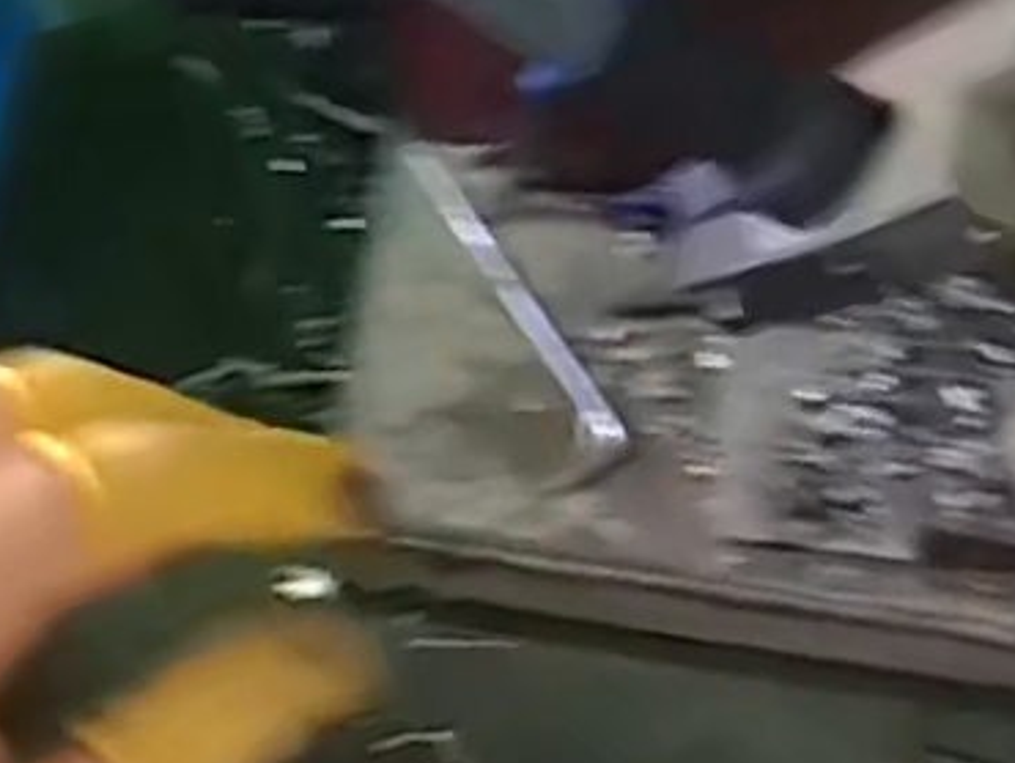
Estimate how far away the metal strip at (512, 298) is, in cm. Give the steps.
Endpoints: (419, 145), (616, 464)
Physical size ≈ 8.5 cm
Apparent size = √((616 − 419)² + (464 − 145)²) = 375 px
Focal length ≈ 1580 px
Distance = focal length × physical size / apparent size = 1580 × 8.5 / 375 = 35.8 cm
